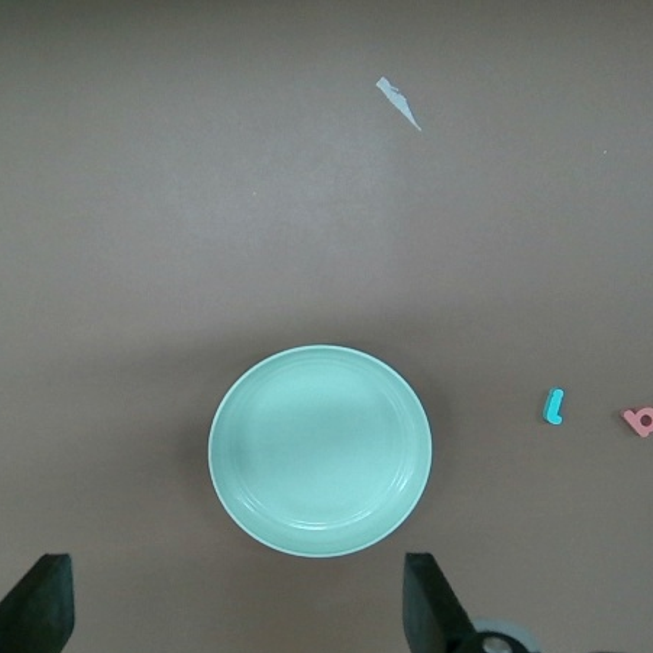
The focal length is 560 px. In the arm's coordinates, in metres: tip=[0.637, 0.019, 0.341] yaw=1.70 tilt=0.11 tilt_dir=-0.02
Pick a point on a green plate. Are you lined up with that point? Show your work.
Green plate: at (320, 449)
Going straight down, the gripper lands at: (269, 347)
Error right in the image ≈ 0.045 m
Error up in the image ≈ -0.095 m
Image right, in the arm's axes = (cos(yaw), sin(yaw)) = (cos(1.70), sin(1.70)) = (-0.129, 0.992)
Image up, in the arm's axes = (-sin(yaw), cos(yaw)) = (-0.992, -0.129)
Move = error right * image right + error up * image up = 0.045 * (-0.129, 0.992) + (-0.095) * (-0.992, -0.129) = (0.088, 0.057) m
Goal = tip + move = (0.637, 0.019) + (0.088, 0.057) = (0.725, 0.076) m
Length of the move = sqrt(0.088^2 + 0.057^2) = 0.105 m
Lined up (within 0.02 m)? 0.105 >= 0.02, so no
